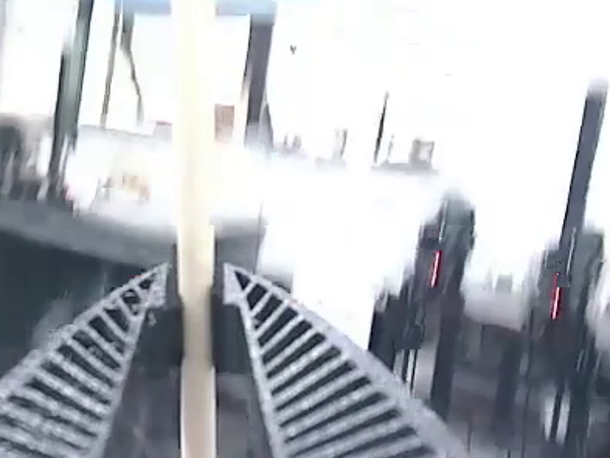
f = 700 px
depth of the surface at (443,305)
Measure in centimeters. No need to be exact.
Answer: Approx. 150 cm
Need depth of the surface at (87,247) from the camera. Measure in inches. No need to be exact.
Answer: Approx. 22 in
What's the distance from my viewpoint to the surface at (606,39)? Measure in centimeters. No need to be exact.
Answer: Approx. 153 cm
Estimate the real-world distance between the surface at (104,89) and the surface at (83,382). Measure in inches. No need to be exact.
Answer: Approx. 75 in
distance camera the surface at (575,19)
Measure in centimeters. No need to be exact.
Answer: Approx. 154 cm
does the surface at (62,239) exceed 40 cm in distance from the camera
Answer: Yes
